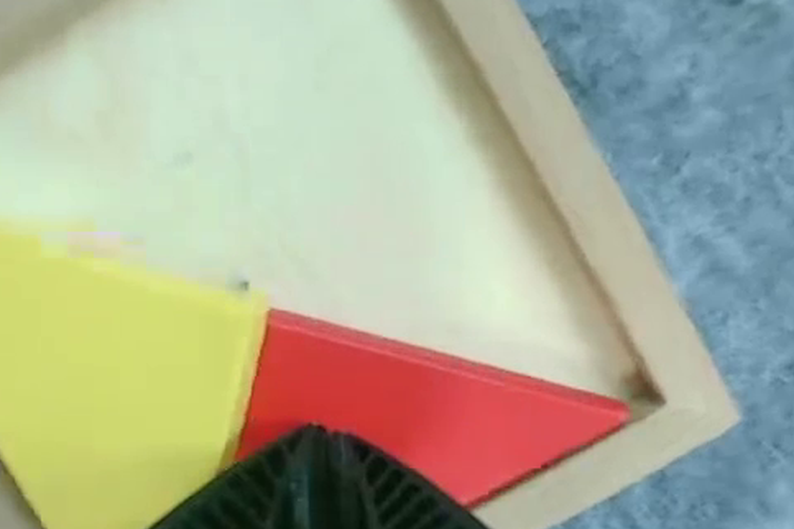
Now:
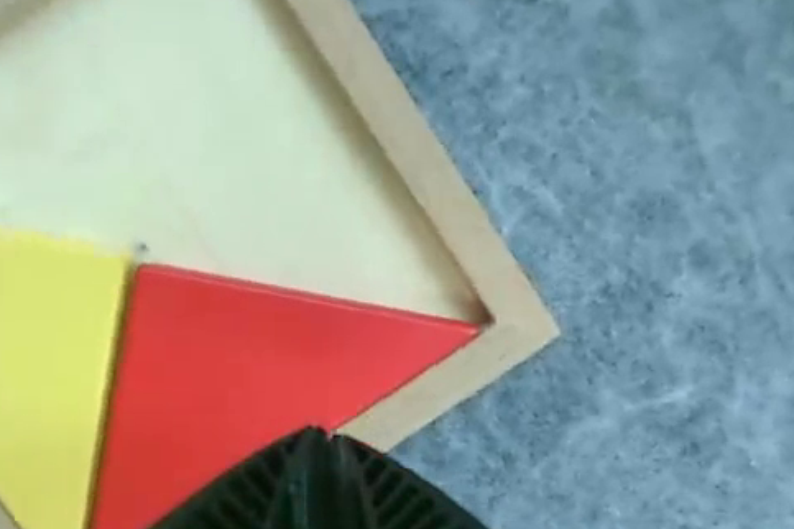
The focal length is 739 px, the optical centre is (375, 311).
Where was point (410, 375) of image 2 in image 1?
[552, 460]
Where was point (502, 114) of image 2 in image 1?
[685, 143]
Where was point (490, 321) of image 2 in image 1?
[659, 402]
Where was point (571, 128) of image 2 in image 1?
[768, 166]
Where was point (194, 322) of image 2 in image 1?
[298, 385]
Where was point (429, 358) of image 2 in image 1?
[578, 442]
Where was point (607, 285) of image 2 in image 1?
out of view
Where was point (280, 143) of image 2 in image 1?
[410, 169]
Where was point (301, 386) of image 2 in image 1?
[421, 467]
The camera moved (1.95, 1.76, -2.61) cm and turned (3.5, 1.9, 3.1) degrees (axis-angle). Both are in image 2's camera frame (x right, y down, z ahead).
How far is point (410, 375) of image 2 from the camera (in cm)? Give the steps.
Match in image 1: (552, 460)
Lens distortion: small
Corrected for the turn = (552, 460) rotated by (-3.5, -1.9, -3.1) degrees = (538, 497)
Parallax in x = 538 - 410 = 128 px
Pixels from centre = 538 - 375 = 163 px
Depth = (focal length * move right - pixels from centre * move ahead) / parallax = (739 * 1.95 - 163 * (-2.61)) / 128 = (1441.05 - (-425.43)) / 128 = 1866.48 / 128 = 14.6 cm
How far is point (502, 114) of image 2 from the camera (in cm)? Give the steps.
Match in image 1: (685, 143)
Lens distortion: small
Corrected for the turn = (685, 143) rotated by (-3.5, -1.9, -3.1) degrees = (645, 176)
Parallax in x = 645 - 502 = 143 px
Pixels from centre = 645 - 375 = 270 px
Depth = (focal length * move right - pixels from centre * move ahead) / parallax = (739 * 1.95 - 270 * (-2.61)) / 143 = (1441.05 - (-704.7)) / 143 = 2145.75 / 143 = 15.0 cm
